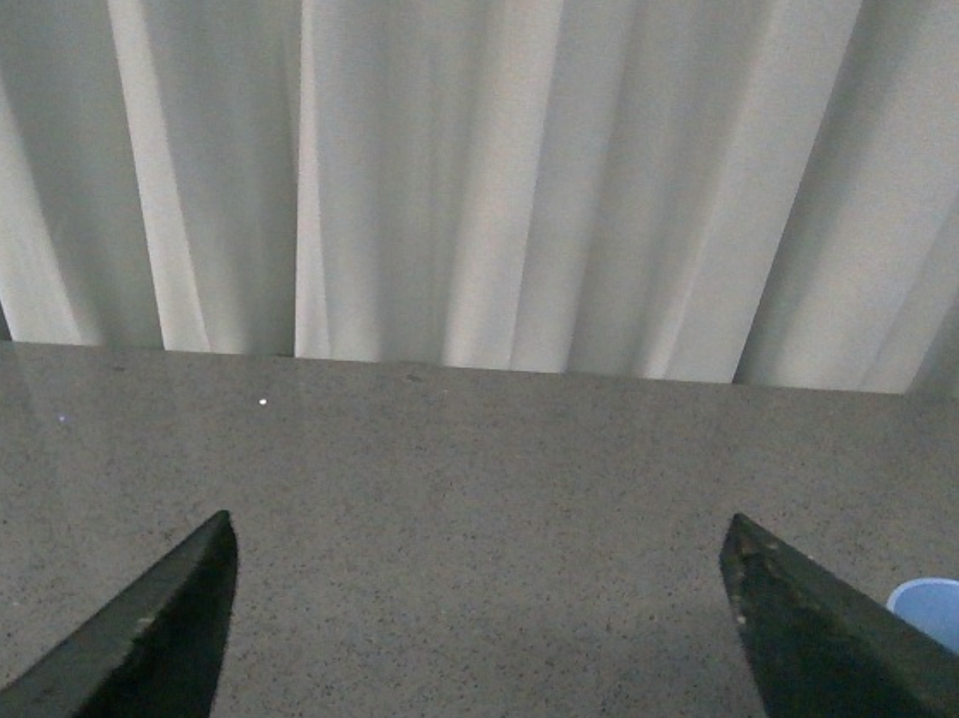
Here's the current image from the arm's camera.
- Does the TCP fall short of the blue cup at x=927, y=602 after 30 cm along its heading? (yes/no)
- No.
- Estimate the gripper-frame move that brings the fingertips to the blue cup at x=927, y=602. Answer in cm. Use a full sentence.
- Measured from the fingertips in the end effector's frame, the blue cup at x=927, y=602 lies 23.9 cm to the right, 17.9 cm down and 15.3 cm forward.
